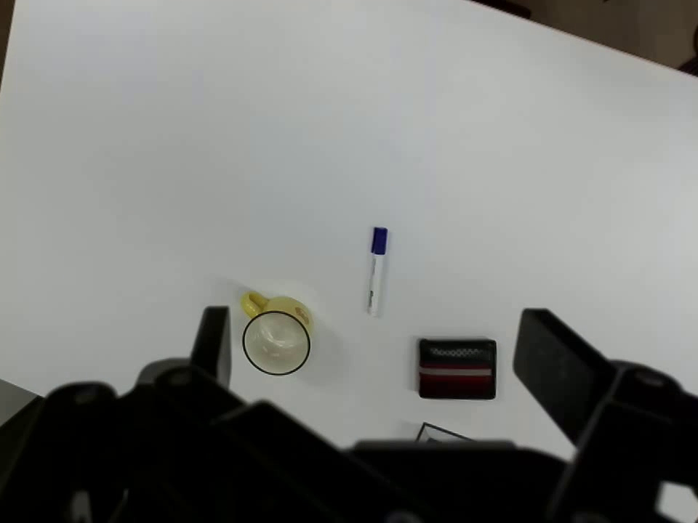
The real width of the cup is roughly 10.0 cm.
